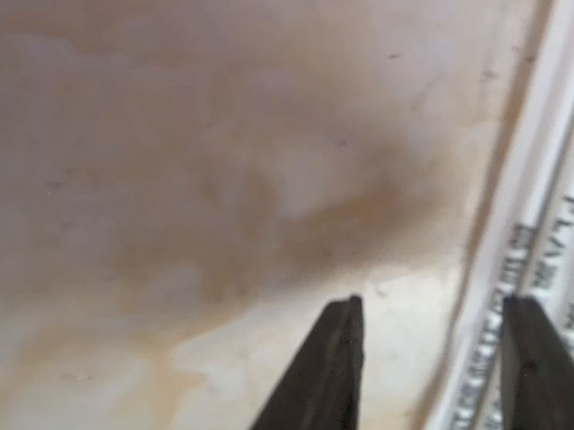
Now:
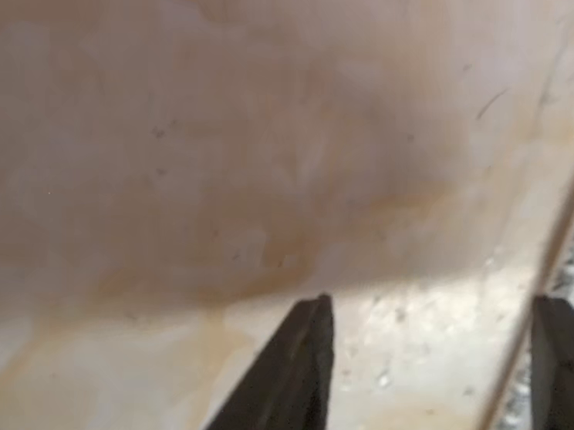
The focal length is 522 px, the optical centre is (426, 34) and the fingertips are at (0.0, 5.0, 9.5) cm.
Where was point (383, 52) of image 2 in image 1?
[295, 55]
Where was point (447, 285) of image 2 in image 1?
[406, 289]
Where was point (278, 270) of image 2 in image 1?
[219, 304]
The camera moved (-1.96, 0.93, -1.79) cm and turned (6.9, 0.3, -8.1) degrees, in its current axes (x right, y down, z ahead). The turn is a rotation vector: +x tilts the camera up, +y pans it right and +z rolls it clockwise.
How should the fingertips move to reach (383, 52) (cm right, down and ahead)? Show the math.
Same point in image 1: (295, 55)
Lens distortion: small
Without the rotation = (295, 55) rotated by (-6.9, -0.3, 8.1) degrees = (285, 99)
Disparity in x = 285 - 383 = -98 px
Pixels from centre = 285 - 426 = -141 px
Depth = (focal length · move right - pixels from centre · move ahead) / disparity = (522 · (-1.96) - (-141) · (-1.79)) / (-98) = (-1023.12 - 252.39) / (-98) = -1275.51 / (-98) = 13.0 cm
Right of the camera = (x - centre x) · depth / focal length = (383 - 426) · 13.0 / 522 = -1.1 cm
Down from the camera = (y - centre y) · depth / focal length = (52 - 34) · 13.0 / 522 = 0.4 cm
Offset = (right, down, depth) - fingertips = (-1.1, 0.4, 13.0) - (0.0, 5.0, 9.5) = (-1.1, -4.6, 3.5) cm
Would closing now pinch that exact spot? no
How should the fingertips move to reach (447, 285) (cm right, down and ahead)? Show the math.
Same point in image 1: (406, 289)
Lens distortion: small
Without the rotation = (406, 289) rotated by (-6.9, -0.3, 8.1) degrees = (359, 366)
Disparity in x = 359 - 447 = -88 px
Pixels from centre = 359 - 426 = -67 px
Depth = (focal length · move right - pixels from centre · move ahead) / disparity = (522 · (-1.96) - (-67) · (-1.79)) / (-88) = (-1023.12 - 119.93) / (-88) = -1143.05 / (-88) = 13.0 cm
Right of the camera ≈ 0.5 cm
Down from the camera ≈ 5.9 cm
Offset = (right, down, depth) - fingertips = (0.5, 5.9, 13.0) - (0.0, 5.0, 9.5) = (0.5, 0.9, 3.5) cm
Would closing now pinch that exact spot? no
